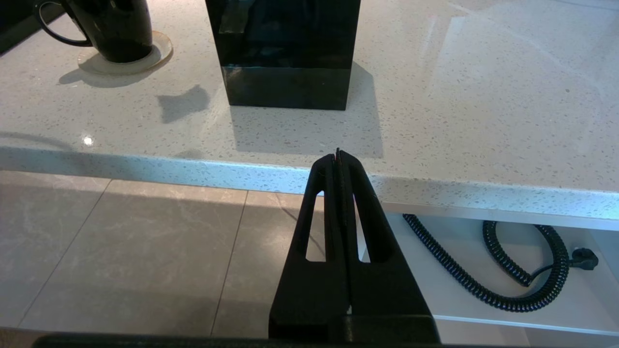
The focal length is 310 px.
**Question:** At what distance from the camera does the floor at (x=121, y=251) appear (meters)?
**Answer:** 1.153

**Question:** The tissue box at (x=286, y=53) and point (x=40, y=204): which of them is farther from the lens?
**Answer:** point (x=40, y=204)

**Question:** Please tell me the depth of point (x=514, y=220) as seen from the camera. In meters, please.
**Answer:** 0.319

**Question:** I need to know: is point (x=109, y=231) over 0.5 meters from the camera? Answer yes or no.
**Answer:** Yes

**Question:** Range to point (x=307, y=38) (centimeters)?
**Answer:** 26.7

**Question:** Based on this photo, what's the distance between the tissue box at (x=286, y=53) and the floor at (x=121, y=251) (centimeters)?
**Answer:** 117.8

